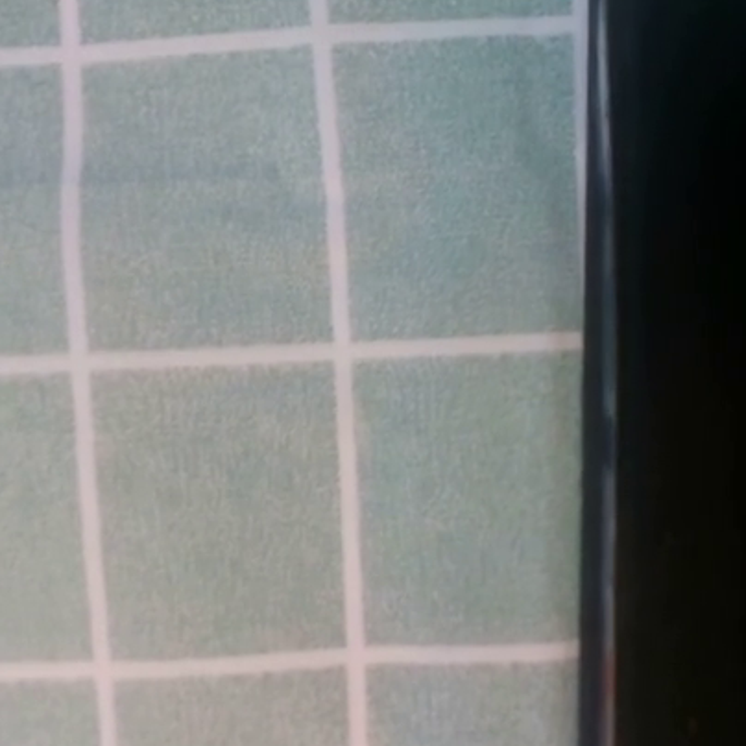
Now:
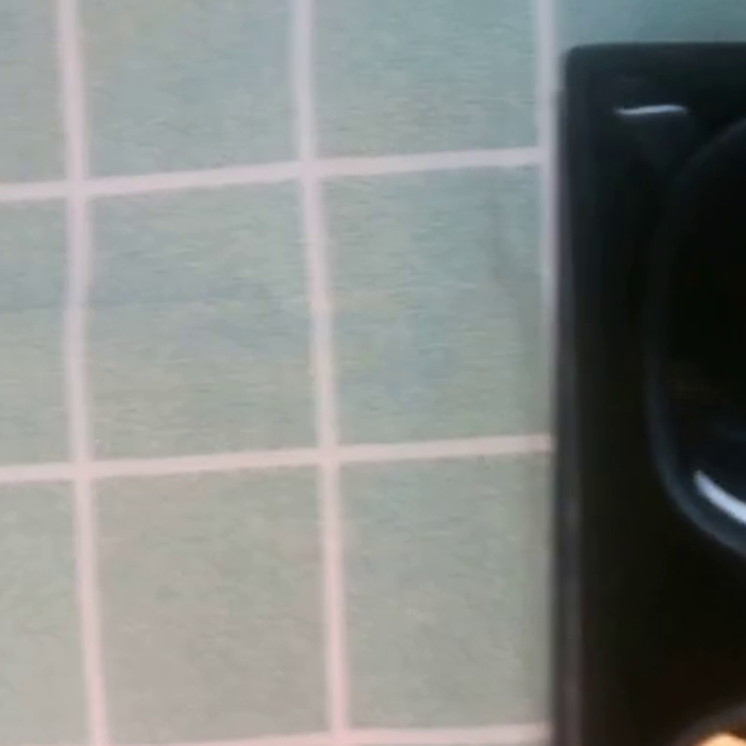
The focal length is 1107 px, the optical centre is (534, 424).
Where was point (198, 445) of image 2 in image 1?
[203, 339]
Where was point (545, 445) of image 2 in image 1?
[574, 344]
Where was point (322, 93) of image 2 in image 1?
out of view
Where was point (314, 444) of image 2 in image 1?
[328, 339]
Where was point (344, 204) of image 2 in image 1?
[359, 75]
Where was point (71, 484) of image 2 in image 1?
[67, 378]
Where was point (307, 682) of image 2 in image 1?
[320, 593]
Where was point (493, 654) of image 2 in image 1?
[519, 567]
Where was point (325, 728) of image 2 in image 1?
[342, 643]
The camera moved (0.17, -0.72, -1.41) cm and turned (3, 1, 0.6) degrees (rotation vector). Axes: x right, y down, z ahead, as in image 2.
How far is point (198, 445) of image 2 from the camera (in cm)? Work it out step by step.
Match in image 1: (203, 339)
Lens distortion: small
Without the rotation = (203, 339) rotated by (-3, -1, -0.6) degrees = (182, 400)
Parallax in y = 400 − 445 = -45 px
Pixels from centre = 400 − 424 = -24 px
Depth = (focal length × move down − pixels from centre × move ahead) ÷ parallax = (1107 × (-0.72) − (-24) × (-1.41)) ÷ (-45) = (-797.04 − 33.84) ÷ (-45) = -830.88 ÷ (-45) = 18.5 cm
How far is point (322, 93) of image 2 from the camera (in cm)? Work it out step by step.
Match in image 1: out of view, so can't triangulate
Depth by eye ≈ 18.3 cm
